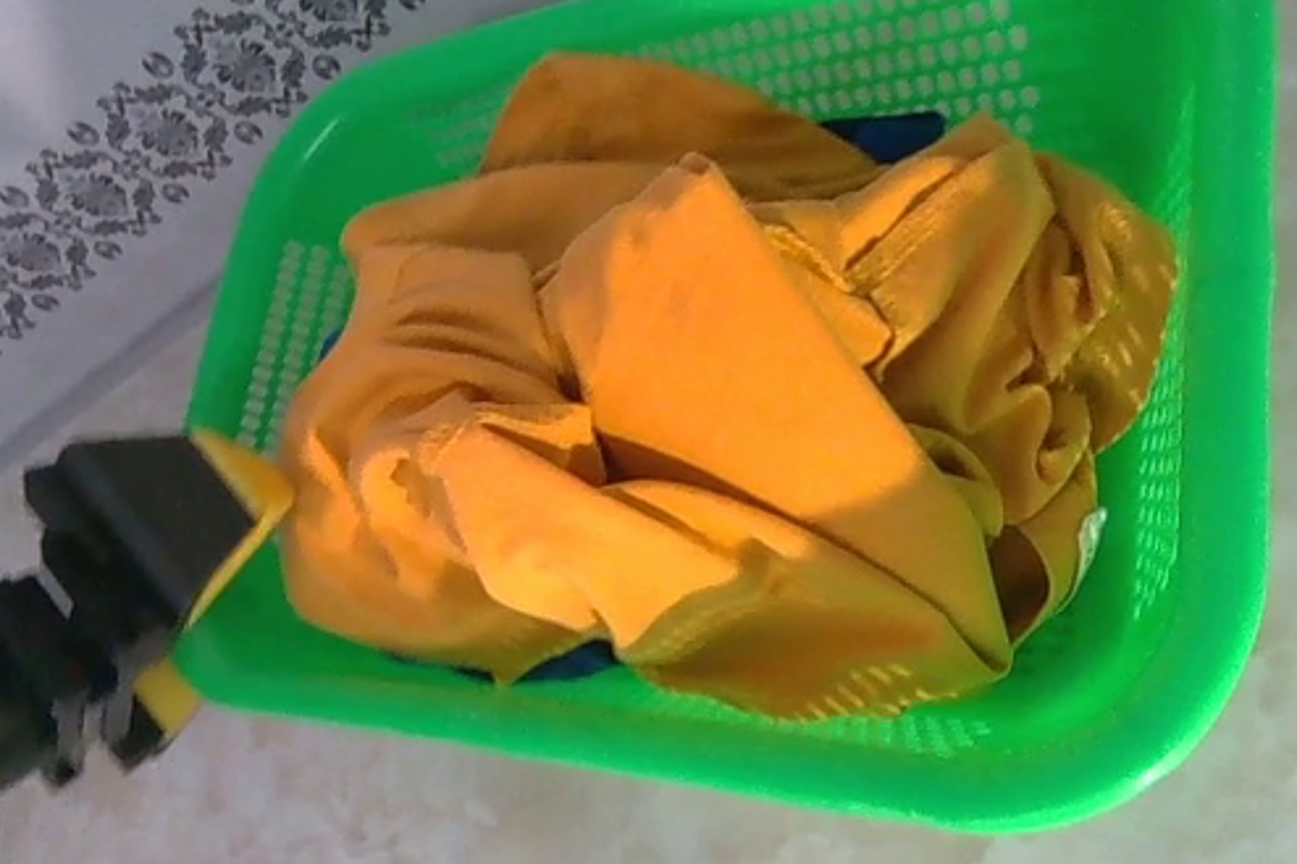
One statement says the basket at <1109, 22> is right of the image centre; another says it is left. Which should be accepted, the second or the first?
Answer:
The first
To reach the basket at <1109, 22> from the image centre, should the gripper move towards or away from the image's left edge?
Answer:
Away from
